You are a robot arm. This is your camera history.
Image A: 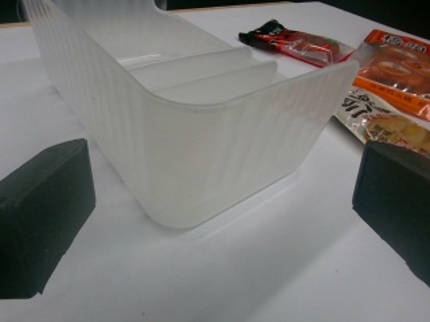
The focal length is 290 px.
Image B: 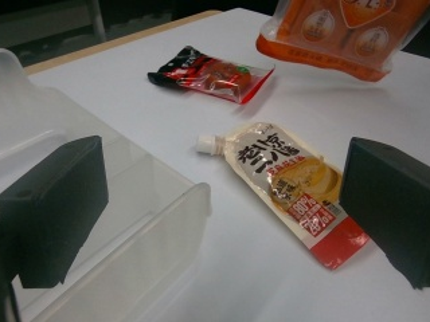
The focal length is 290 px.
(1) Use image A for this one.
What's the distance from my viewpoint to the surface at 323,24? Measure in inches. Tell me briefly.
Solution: Around 21.5 inches.
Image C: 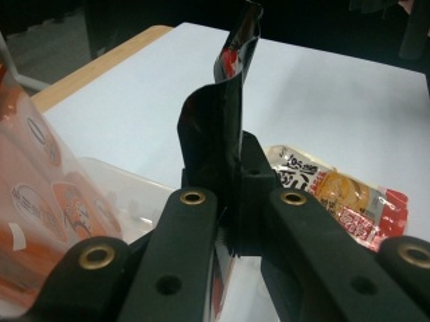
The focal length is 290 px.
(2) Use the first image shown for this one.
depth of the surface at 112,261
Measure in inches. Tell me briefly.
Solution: It's 5.9 inches away.
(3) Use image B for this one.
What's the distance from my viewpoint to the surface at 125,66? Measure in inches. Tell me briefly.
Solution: Close to 16.9 inches.
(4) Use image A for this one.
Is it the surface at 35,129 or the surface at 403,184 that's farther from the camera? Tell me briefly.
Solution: That would be the surface at 35,129.
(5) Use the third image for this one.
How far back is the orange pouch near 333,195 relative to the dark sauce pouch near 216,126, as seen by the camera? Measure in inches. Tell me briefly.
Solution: Something like 8.6 inches.
